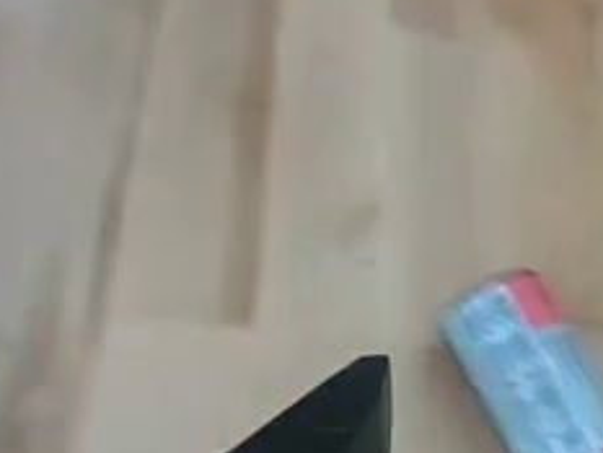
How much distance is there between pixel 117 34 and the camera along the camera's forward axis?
309 mm

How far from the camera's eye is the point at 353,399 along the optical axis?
0.089 metres

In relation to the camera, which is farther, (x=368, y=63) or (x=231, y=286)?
(x=368, y=63)

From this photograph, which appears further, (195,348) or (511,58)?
(511,58)

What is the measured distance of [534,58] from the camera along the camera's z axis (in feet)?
1.110

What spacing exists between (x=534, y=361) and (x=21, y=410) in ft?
0.455

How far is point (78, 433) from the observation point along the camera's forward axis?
23.5cm

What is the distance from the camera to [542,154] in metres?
0.312

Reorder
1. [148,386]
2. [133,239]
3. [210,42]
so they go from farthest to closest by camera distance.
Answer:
[210,42] > [133,239] > [148,386]

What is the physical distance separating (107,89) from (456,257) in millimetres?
130

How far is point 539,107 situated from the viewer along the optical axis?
32.4cm

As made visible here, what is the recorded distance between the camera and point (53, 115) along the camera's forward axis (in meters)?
0.287

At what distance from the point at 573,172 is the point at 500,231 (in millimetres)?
45

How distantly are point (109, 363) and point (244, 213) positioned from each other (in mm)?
64

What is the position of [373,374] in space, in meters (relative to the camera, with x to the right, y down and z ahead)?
(0.009, 0.018, 0.099)

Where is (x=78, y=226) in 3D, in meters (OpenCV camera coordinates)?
(-0.065, 0.000, 0.268)

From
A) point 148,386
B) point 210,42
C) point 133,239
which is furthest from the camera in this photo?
point 210,42

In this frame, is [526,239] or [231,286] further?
[526,239]

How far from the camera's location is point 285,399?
0.247m

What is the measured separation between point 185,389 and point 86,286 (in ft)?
0.141

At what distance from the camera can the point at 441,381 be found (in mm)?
257

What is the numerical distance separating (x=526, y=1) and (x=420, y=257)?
145 millimetres

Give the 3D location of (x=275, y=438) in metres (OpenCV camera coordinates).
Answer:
(-0.002, 0.020, 0.080)
